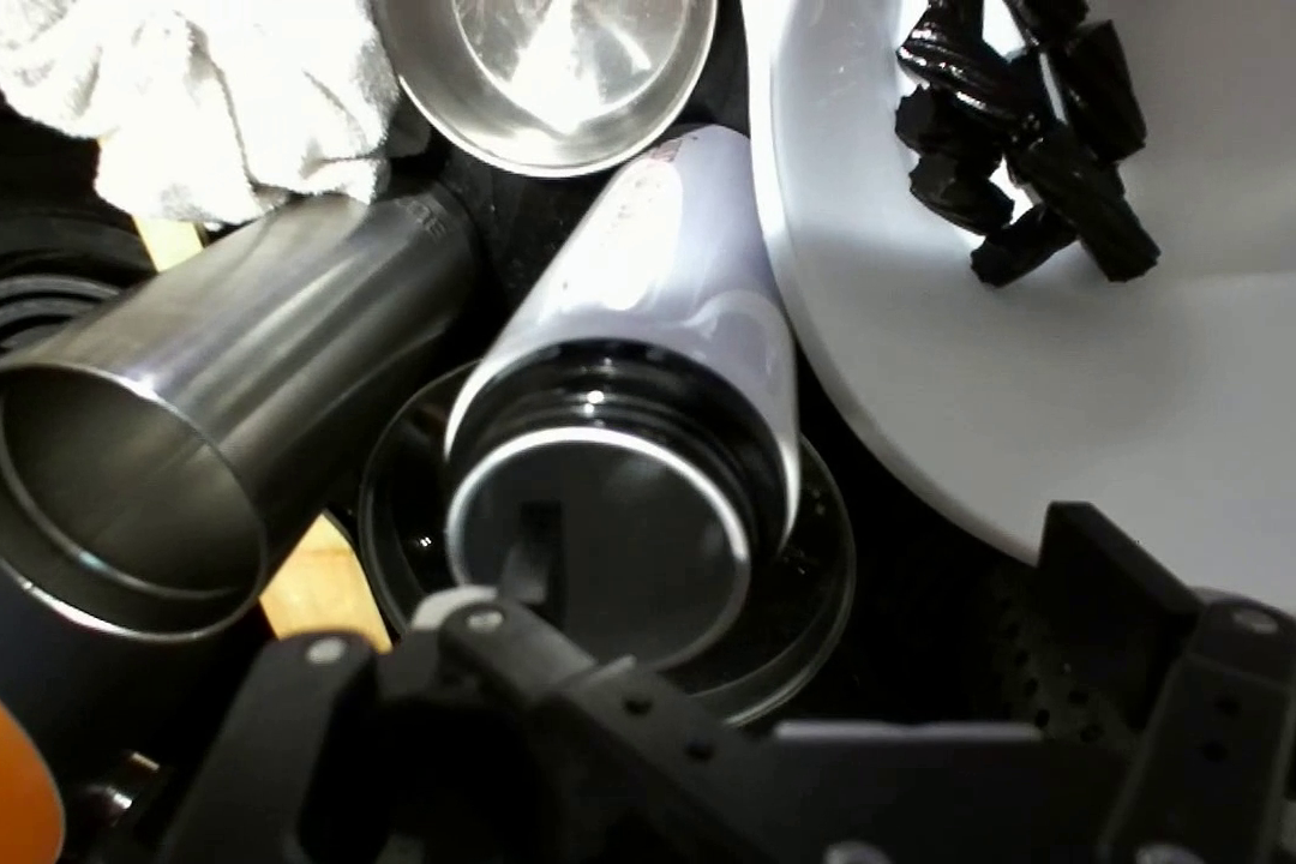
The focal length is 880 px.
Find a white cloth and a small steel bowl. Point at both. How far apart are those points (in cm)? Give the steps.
White cloth: at (229, 94), depth ≈ 27.1 cm
Small steel bowl: at (550, 82), depth ≈ 31.3 cm
Offset across the image ≈ 9.7 cm
Depth offset = 31.3 - 27.1 = 4.2 cm
Total distance = √(offset across the image² + depth offset²) = √(9.7² + 4.2²) = 10.6 cm
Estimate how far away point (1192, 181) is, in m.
0.30
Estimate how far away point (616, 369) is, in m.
0.15
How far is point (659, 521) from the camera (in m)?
0.15
